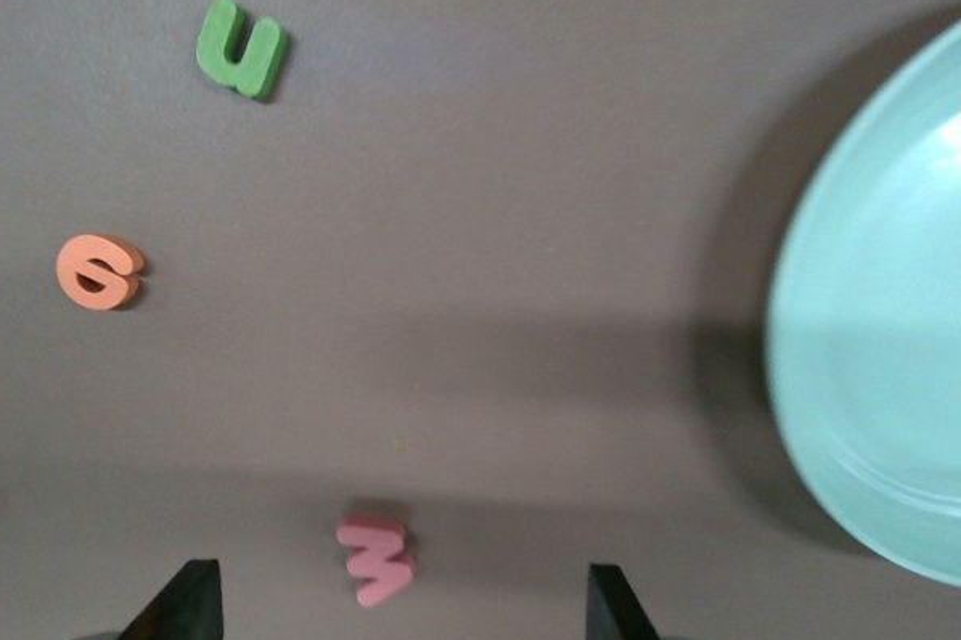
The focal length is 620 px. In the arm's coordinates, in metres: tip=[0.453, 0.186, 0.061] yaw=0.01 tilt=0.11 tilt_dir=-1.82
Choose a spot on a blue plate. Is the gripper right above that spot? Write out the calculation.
Blue plate: at (866, 293)
Going straight down, the gripper lands at: (425, 469)
Error right in the picture ≈ 0.151 m
Error up in the picture ≈ 0.066 m
Picture right, in the arm's axes = (cos(yaw), sin(yaw)) = (cos(0.01), sin(0.01)) = (1.000, 0.010)
Picture up, in the arm's axes = (-sin(yaw), cos(yaw)) = (-0.010, 1.000)
Move = error right × picture right + error up × picture up = 0.151 × (1.000, 0.010) + 0.066 × (-0.010, 1.000) = (0.150, 0.068) m
New position = tip + move = (0.453, 0.186) + (0.150, 0.068) = (0.603, 0.254) m
Distance to move = √(0.150² + 0.068²) = 0.165 m
Lined up (within 0.02 m)? 0.165 ≥ 0.02, so no
